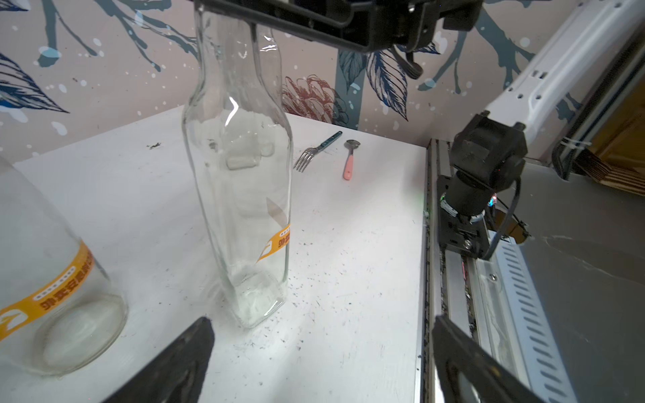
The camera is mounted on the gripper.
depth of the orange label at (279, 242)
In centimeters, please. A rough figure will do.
18 centimeters.
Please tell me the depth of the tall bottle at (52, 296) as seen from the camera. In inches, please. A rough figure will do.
6 inches.
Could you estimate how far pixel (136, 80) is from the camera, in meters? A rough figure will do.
0.59 meters.
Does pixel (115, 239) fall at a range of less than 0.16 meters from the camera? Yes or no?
No.
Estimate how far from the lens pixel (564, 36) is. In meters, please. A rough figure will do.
0.28 meters.
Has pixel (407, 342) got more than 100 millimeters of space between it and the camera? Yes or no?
Yes.
